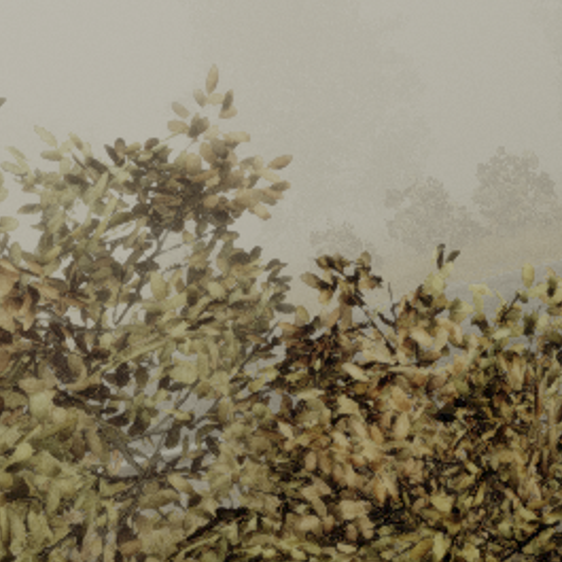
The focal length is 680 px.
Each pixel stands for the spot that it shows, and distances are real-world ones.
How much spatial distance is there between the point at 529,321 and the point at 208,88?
267 centimetres

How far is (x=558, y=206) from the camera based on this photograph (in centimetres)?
2130

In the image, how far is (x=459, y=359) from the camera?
2443mm

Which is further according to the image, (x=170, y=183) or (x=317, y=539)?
(x=170, y=183)

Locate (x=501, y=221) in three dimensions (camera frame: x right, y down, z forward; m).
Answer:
(7.27, -1.95, 21.48)

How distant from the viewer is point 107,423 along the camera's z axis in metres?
4.22

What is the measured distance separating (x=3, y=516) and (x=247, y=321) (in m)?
1.69

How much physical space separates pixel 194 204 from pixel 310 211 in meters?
32.5

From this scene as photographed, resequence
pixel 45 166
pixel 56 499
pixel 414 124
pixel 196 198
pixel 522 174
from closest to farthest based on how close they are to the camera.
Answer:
pixel 56 499, pixel 196 198, pixel 522 174, pixel 414 124, pixel 45 166

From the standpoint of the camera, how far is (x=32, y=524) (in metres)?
3.13

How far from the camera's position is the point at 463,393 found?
216 centimetres

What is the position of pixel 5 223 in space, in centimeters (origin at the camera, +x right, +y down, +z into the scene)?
(-155, -38, 441)

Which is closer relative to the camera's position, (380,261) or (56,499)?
(56,499)

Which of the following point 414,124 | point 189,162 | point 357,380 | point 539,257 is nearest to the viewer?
point 357,380

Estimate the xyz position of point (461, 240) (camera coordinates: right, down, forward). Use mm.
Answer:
(5812, -1305, 21273)

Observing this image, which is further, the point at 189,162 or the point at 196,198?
the point at 196,198

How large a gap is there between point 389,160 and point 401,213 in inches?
679

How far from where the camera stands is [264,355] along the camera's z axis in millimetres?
3392

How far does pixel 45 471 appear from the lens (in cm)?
327
